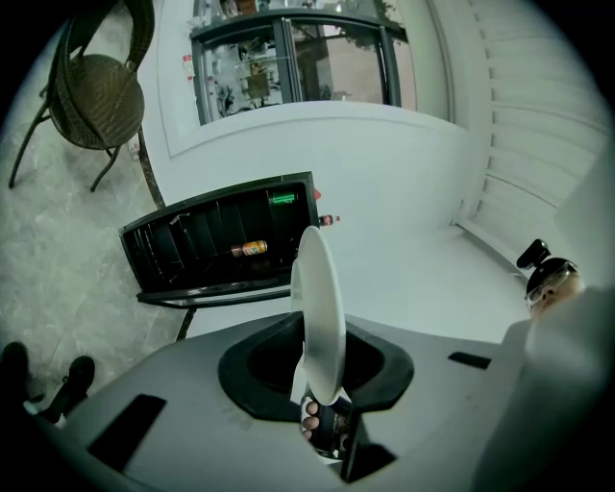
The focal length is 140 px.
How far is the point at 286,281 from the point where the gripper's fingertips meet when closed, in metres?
0.436

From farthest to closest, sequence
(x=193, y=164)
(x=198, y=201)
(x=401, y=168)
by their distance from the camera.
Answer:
(x=401, y=168) → (x=193, y=164) → (x=198, y=201)

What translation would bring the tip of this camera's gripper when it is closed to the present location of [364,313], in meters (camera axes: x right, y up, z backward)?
(0.278, -0.309, -0.583)

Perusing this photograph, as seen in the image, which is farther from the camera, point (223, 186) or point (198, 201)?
point (223, 186)

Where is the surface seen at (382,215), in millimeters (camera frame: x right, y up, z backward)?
(504, 201, -935)

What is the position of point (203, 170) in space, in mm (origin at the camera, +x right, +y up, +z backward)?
(-590, 411, -645)

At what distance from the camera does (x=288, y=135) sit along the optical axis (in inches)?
25.54

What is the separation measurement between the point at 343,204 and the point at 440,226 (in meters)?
1.121

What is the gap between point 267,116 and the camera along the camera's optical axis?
0.575 meters

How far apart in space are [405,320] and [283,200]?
83.3 cm

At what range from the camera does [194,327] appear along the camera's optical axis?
714 mm

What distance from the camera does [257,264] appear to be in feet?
2.031

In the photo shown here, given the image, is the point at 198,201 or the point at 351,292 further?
the point at 351,292

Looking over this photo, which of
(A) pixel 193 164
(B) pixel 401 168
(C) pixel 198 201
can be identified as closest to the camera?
(C) pixel 198 201

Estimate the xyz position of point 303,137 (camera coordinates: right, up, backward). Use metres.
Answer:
(-0.036, 0.564, -0.664)

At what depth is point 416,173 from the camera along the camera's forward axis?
844 millimetres

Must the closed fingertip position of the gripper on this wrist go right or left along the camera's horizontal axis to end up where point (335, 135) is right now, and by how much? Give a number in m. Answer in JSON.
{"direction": "right", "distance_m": 0.133}

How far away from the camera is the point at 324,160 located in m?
0.731

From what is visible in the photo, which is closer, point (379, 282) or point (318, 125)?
point (318, 125)

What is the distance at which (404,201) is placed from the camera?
3.021 ft

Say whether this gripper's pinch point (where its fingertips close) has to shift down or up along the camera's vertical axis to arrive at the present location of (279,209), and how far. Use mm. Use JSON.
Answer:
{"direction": "up", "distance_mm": 221}

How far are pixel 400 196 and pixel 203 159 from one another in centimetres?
125.4

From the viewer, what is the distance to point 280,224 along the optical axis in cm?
69.4

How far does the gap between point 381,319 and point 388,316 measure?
1.60 inches

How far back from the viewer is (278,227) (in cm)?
69.9

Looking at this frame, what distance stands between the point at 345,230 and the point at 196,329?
1.161 meters

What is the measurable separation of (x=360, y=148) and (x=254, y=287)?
2.962 ft
